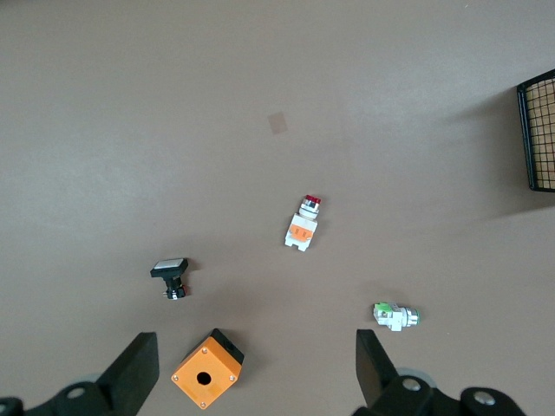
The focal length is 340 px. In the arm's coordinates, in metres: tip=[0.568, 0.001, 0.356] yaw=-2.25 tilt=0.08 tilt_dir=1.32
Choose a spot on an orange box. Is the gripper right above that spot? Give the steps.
Orange box: at (209, 370)
Going straight down, the gripper lands at: (290, 225)
Error right in the image ≈ -0.120 m
Error up in the image ≈ -0.208 m
Image right, in the arm's axes = (cos(yaw), sin(yaw)) = (cos(-2.25), sin(-2.25)) = (-0.628, -0.778)
Image up, in the arm's axes = (-sin(yaw), cos(yaw)) = (0.778, -0.628)
Move = error right × image right + error up × image up = -0.120 × (-0.628, -0.778) + (-0.208) × (0.778, -0.628) = (-0.086, 0.224) m
Target = tip + move = (0.568, 0.001) + (-0.086, 0.224) = (0.482, 0.225) m
Length of the move = √((-0.086)² + 0.224²) = 0.240 m
Lined up (within 0.02 m)? 0.240 ≥ 0.02, so no
